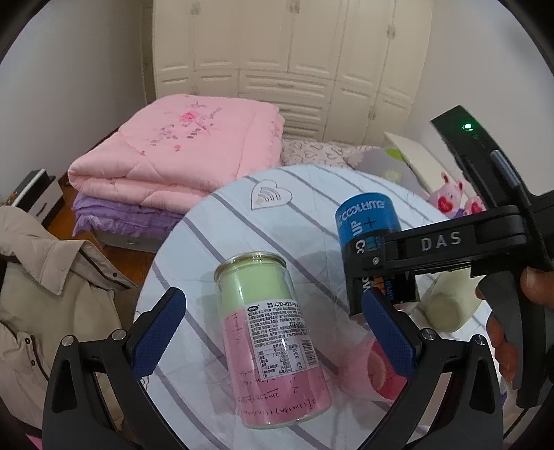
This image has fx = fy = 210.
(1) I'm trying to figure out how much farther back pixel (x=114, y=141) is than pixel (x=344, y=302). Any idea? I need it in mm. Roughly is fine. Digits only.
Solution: 534
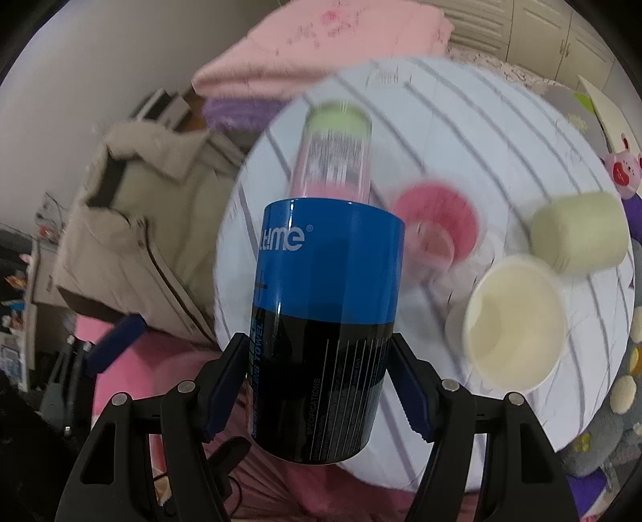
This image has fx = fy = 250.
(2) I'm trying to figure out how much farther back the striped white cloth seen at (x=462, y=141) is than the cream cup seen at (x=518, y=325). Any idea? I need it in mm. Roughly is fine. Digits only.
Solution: 74
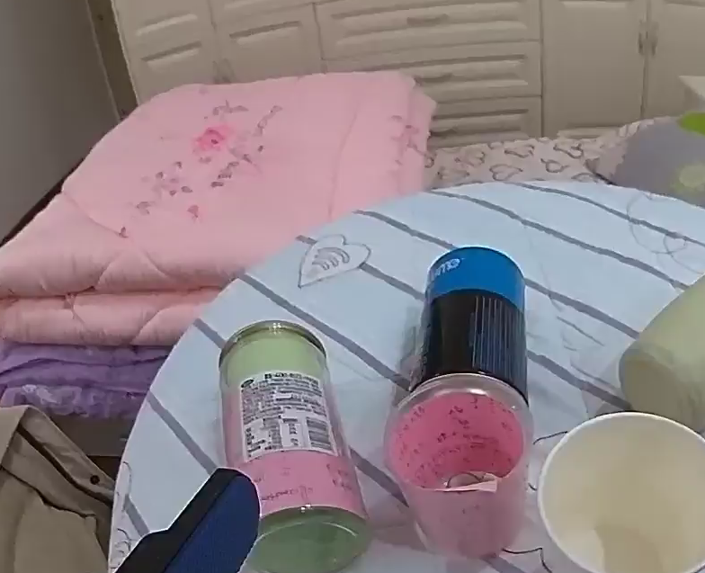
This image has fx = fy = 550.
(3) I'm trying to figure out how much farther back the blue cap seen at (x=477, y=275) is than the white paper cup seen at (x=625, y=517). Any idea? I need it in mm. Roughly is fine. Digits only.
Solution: 100
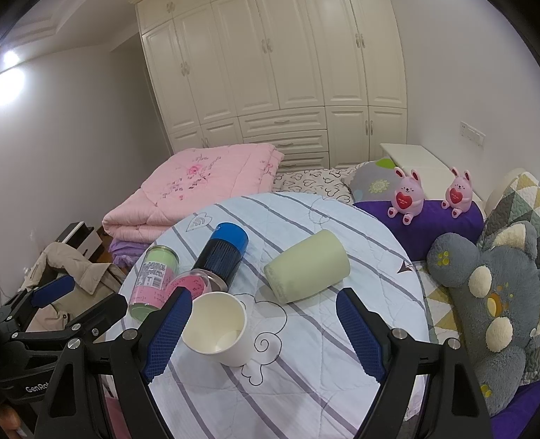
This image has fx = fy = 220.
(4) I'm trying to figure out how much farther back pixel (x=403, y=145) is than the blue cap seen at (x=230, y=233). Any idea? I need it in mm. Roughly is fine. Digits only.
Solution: 1050
